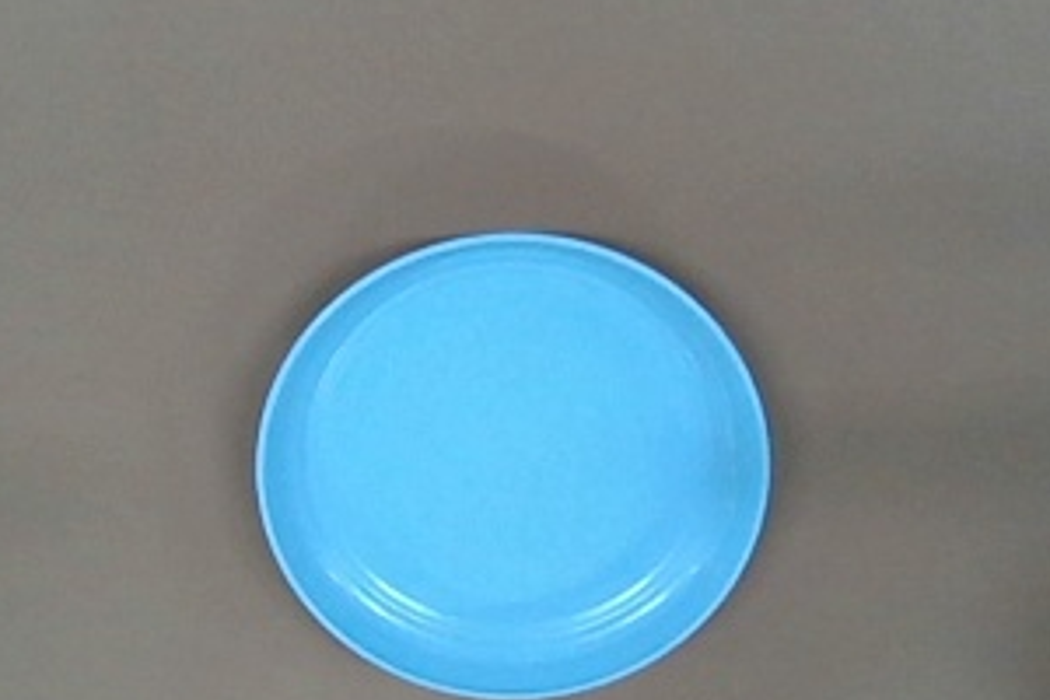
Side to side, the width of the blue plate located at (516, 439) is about 0.20 metres.
